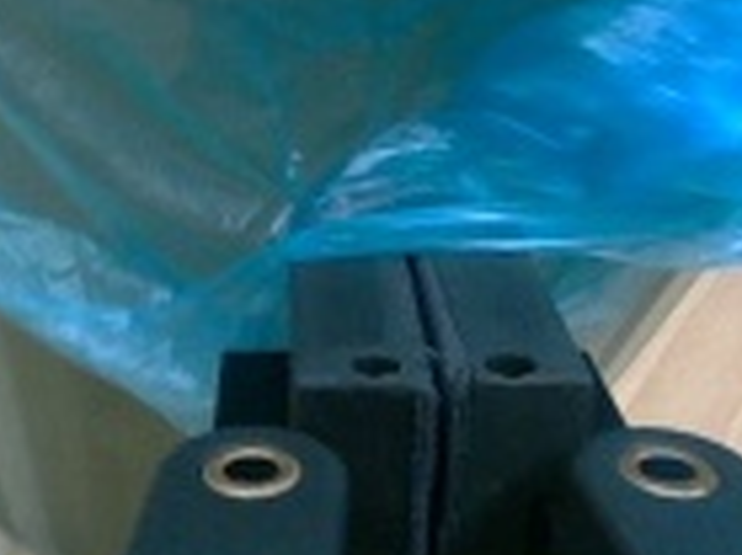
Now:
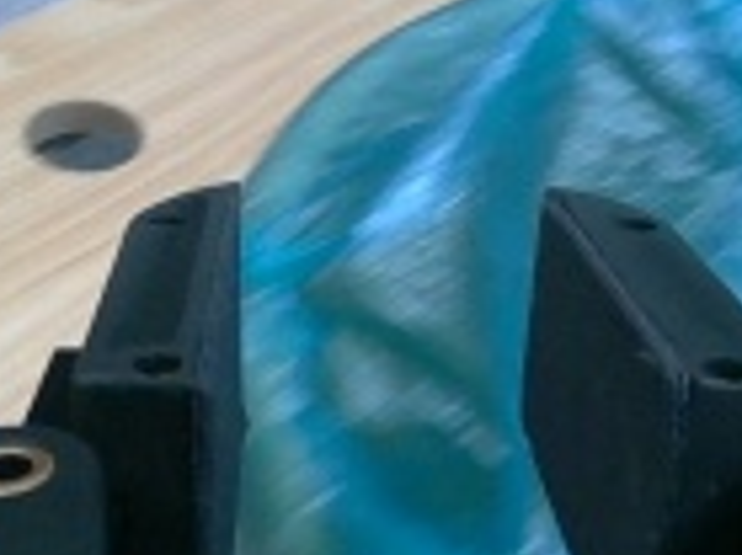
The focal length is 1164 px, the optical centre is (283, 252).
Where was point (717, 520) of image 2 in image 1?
on the gripper
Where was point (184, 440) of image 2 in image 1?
on the gripper
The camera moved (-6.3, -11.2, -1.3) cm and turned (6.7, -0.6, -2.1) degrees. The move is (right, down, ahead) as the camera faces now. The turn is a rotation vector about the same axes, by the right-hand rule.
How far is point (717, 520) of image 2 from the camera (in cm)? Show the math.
In image 1: it moves with the camera, so can't triangulate
Estimated depth ~ 7.7 cm
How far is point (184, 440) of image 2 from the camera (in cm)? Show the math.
In image 1: it moves with the camera, so can't triangulate
Estimated depth ~ 7.5 cm
